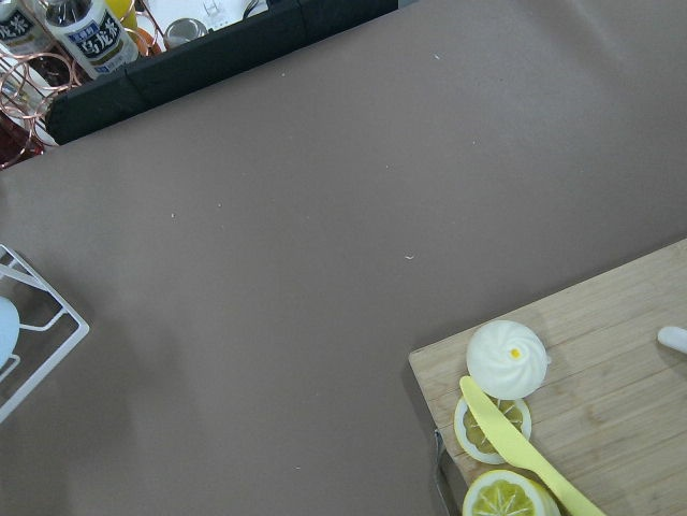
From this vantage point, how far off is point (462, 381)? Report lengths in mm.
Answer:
391 mm
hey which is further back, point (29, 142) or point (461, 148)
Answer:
point (29, 142)
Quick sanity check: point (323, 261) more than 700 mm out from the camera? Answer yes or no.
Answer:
no
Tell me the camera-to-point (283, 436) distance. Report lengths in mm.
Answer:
411 mm
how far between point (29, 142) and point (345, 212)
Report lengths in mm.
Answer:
385 mm
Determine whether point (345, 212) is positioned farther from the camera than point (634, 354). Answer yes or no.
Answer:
yes
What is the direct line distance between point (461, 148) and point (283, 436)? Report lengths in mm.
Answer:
306 mm
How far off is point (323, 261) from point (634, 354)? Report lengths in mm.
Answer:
266 mm
